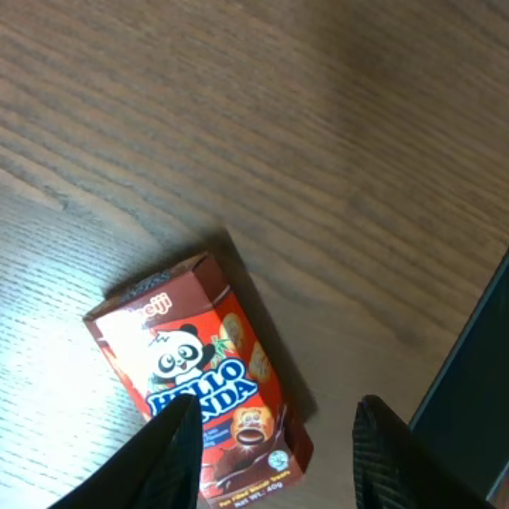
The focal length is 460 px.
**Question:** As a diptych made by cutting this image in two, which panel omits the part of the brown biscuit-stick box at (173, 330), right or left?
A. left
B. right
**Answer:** B.

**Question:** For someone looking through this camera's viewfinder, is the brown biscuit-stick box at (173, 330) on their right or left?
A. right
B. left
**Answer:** B.

